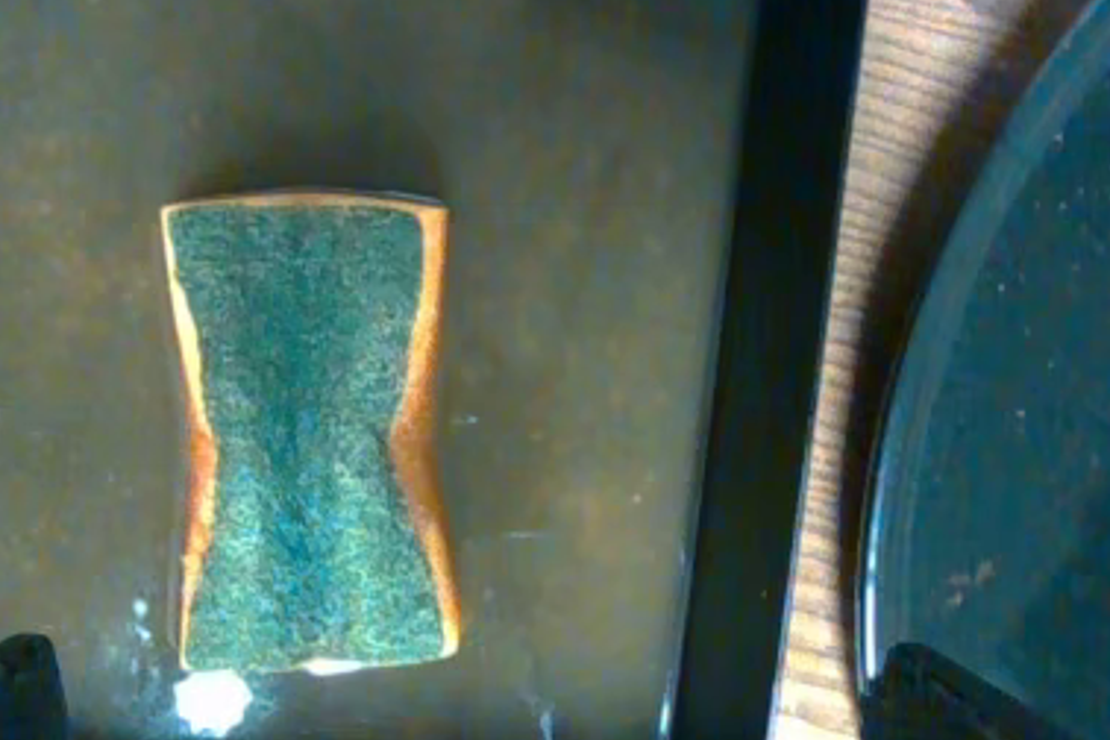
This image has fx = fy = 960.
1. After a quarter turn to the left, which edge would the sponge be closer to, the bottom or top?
Bottom
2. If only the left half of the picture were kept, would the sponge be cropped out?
No
